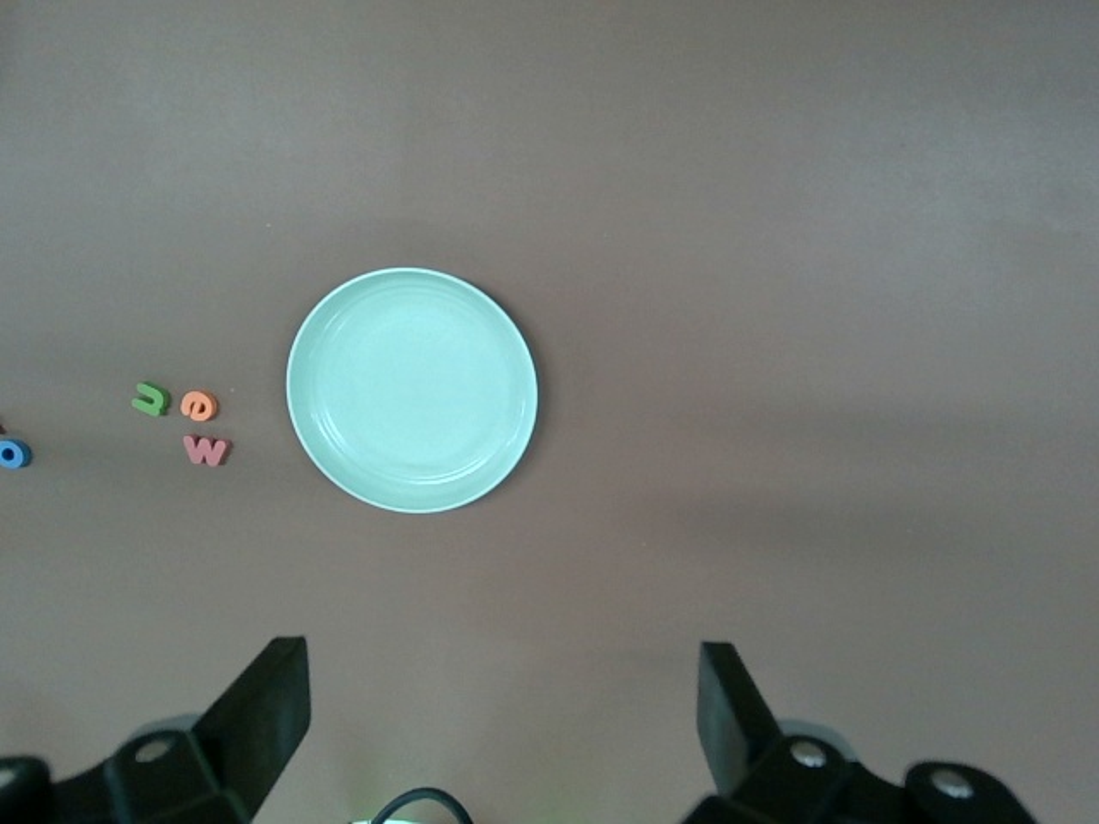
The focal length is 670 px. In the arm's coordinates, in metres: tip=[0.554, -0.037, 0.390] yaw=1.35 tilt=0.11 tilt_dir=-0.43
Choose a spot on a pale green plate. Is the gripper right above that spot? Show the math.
Pale green plate: at (412, 390)
Where the gripper would land: (546, 380)
Gap right in the picture ≈ -0.110 m
Gap up in the picture ≈ -0.007 m
Picture right, in the arm's axes = (cos(yaw), sin(yaw)) = (cos(1.35), sin(1.35)) = (0.219, 0.976)
Picture up, in the arm's axes = (-sin(yaw), cos(yaw)) = (-0.976, 0.219)
Move = gap right · picture right + gap up · picture up = -0.110 · (0.219, 0.976) + (-0.007) · (-0.976, 0.219) = (-0.017, -0.109) m
New position = tip + move = (0.554, -0.037) + (-0.017, -0.109) = (0.537, -0.146) m
Distance to move = √((-0.017)² + (-0.109)²) = 0.110 m
Lined up (within 0.02 m)? 0.110 ≥ 0.02, so no
